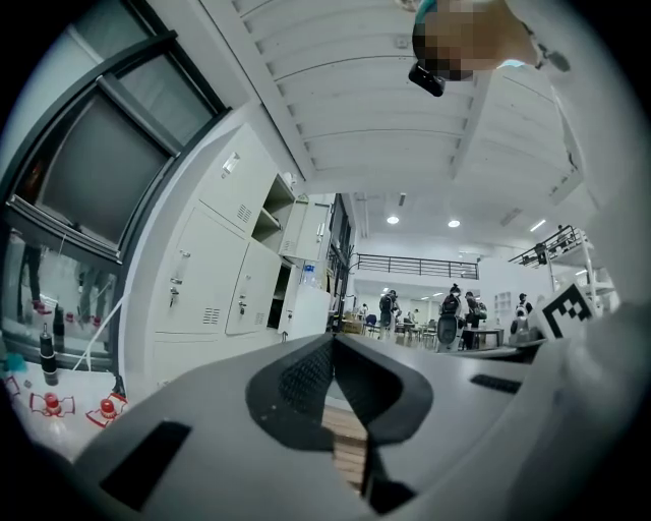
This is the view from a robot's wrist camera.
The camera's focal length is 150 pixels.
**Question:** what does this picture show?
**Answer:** a wide-angle gripper camera view of a large white room with lockers, a person close to the camera and several people in the background.

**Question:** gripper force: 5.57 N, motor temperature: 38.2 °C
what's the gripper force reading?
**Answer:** 5.57 N

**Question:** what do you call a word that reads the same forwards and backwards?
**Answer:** it's called a palindrome.

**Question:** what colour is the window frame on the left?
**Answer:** black or very dark grey

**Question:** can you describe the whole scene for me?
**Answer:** this is a fisheye view of a bright indoor workspace, with a pale gripper and its black jaws at the bottom and a row of metal lockers along the left. a person with a blurred face leans in from the top right, and a few people stand among chairs and tables in the background. there's a large dark-framed window on the far left and a railing further back.

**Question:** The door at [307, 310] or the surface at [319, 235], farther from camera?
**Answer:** Farther: the door at [307, 310]

